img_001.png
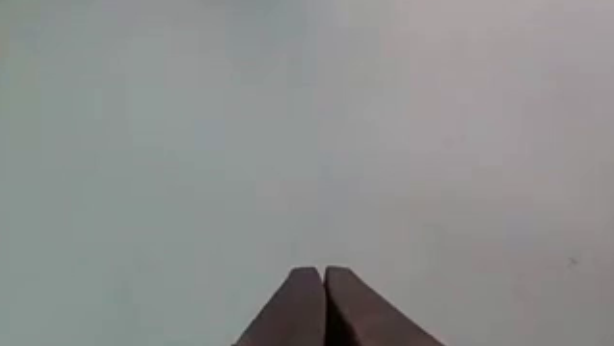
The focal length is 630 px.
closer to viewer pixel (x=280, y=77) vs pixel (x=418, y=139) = pixel (x=418, y=139)
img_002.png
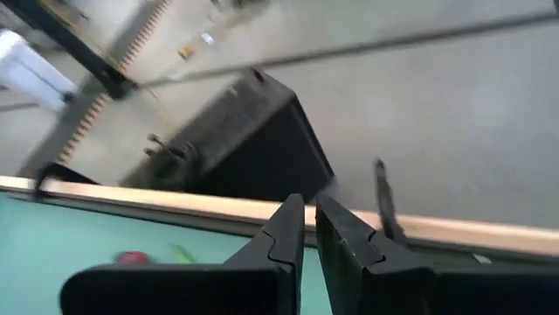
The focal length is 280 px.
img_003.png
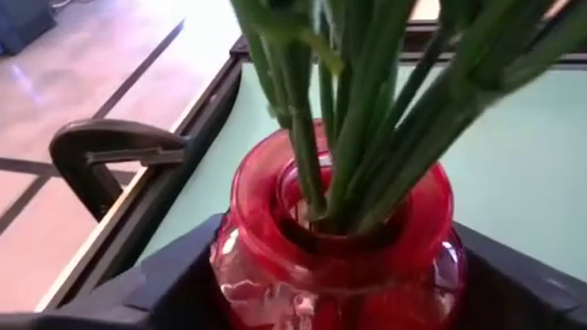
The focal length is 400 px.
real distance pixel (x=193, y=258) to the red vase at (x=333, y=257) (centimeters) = 3
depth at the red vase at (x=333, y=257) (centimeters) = 7
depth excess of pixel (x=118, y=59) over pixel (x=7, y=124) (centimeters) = 31
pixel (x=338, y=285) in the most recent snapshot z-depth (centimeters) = 7
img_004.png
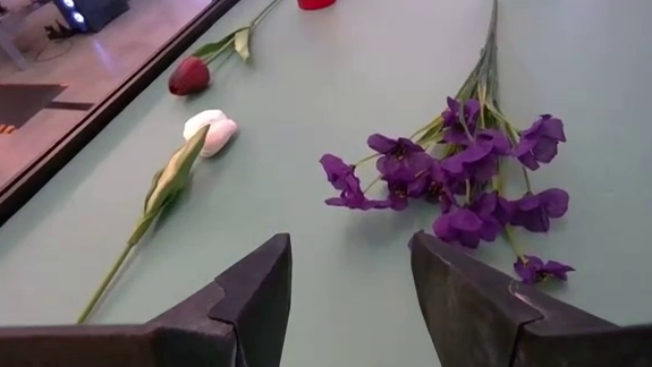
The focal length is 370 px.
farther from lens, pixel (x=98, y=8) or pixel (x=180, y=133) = pixel (x=98, y=8)
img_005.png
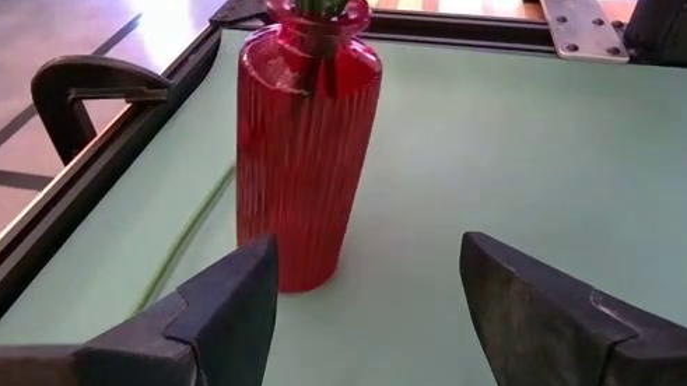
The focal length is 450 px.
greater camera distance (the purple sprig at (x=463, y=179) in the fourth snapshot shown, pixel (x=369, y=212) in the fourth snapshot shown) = pixel (x=369, y=212) in the fourth snapshot shown
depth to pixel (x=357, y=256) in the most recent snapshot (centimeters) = 23
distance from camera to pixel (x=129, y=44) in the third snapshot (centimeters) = 248
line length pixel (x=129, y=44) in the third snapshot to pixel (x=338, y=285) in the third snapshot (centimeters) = 274
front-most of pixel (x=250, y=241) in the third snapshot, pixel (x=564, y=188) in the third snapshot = pixel (x=250, y=241) in the third snapshot
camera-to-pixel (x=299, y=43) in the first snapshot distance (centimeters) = 35
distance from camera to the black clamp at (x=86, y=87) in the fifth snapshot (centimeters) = 30
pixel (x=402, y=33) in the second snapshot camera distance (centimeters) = 157
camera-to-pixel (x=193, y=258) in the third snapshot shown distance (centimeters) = 8
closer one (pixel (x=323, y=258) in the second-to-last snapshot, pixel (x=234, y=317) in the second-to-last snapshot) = pixel (x=234, y=317) in the second-to-last snapshot
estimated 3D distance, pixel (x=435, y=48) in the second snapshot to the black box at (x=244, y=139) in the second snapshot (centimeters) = 121
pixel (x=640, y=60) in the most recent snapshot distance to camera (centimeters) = 35
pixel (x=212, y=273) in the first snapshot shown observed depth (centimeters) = 24
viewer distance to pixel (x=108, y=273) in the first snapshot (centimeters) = 25
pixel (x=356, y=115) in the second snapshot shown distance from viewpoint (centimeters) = 140
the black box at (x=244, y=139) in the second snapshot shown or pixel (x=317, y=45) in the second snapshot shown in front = black box at (x=244, y=139) in the second snapshot shown
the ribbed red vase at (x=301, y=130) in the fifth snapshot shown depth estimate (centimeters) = 16
